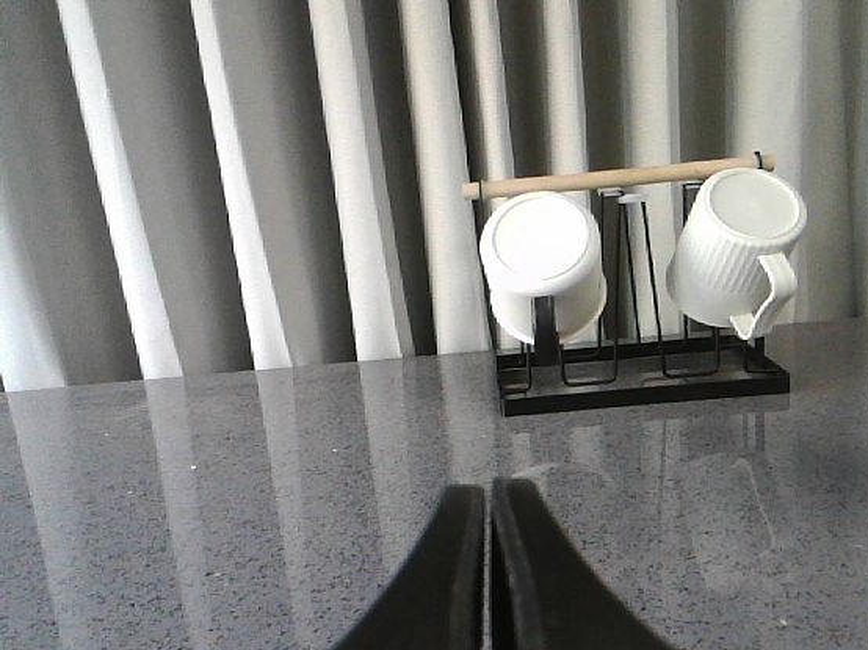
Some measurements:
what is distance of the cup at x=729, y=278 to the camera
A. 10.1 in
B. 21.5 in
B
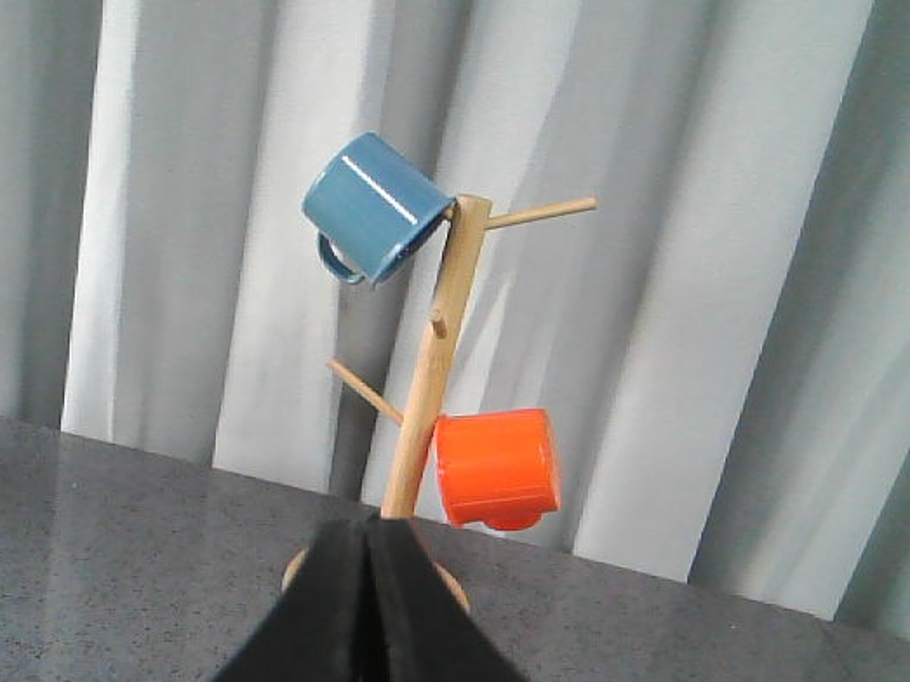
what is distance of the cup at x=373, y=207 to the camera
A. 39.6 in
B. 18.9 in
B
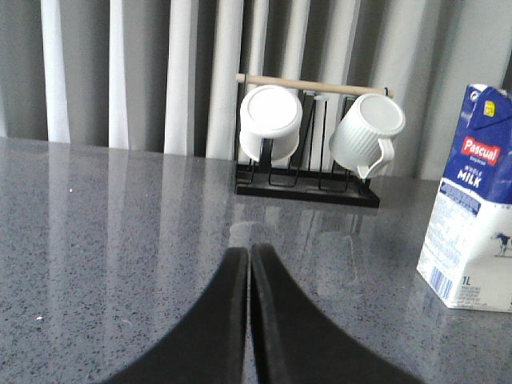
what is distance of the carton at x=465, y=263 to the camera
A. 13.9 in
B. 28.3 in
A
